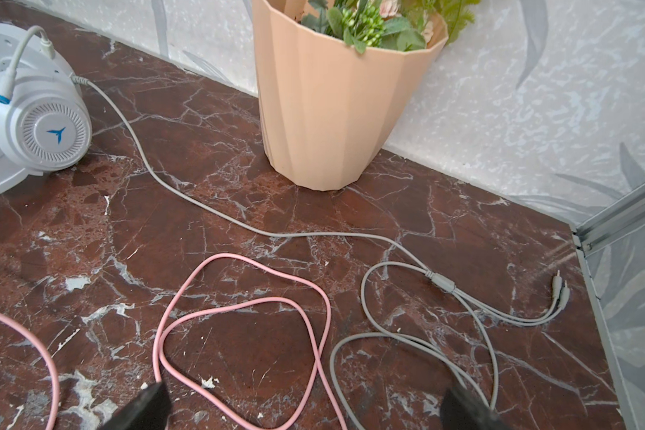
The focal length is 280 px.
[request] Should someone push the white headphones leftward, as the camera sees it, to bring it within the gripper's reach?
A) no
B) yes
[reply] A
[request] Which way should the gripper drift, left or right, to steer clear of the white headphones?
A) left
B) right
[reply] B
